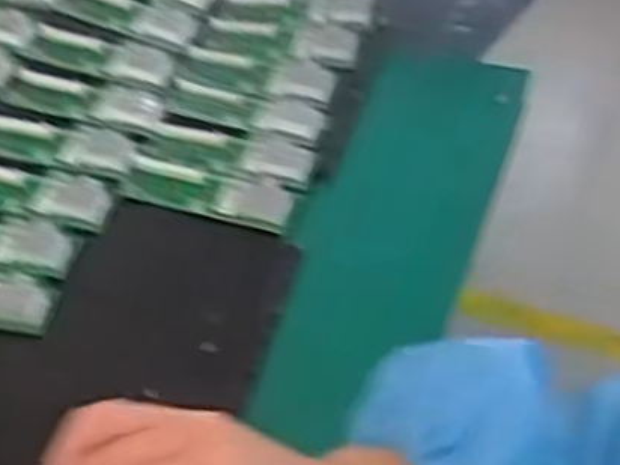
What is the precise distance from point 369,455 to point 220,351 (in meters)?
0.147

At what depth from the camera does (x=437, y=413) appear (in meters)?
0.424

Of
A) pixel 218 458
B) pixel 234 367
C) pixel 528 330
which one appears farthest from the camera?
pixel 528 330

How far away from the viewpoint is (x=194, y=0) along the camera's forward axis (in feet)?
2.430

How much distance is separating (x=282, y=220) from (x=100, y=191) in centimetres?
10.5

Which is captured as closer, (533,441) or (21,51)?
(533,441)

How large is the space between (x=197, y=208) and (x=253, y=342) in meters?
0.099

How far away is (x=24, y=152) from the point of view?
0.645 metres

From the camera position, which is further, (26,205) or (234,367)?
(26,205)

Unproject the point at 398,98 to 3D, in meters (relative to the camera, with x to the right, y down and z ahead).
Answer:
(0.056, -0.085, 0.690)

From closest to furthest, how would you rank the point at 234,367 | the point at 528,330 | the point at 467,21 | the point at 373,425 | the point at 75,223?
1. the point at 373,425
2. the point at 234,367
3. the point at 75,223
4. the point at 467,21
5. the point at 528,330

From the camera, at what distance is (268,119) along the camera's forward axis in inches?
25.78

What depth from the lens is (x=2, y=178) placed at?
630 millimetres

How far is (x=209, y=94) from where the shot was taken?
0.677 metres

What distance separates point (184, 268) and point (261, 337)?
0.202 ft

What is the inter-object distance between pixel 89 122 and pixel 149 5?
0.395 ft

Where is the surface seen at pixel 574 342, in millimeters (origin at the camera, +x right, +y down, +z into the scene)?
(380, 158, 1527)

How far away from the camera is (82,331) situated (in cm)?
55.3

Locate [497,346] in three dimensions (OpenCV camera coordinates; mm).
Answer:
(77, 47, 435)

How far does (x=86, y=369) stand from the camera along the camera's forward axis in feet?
1.763

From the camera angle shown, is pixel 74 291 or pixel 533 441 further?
pixel 74 291

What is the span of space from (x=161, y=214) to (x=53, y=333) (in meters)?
0.098

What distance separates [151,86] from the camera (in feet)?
2.232
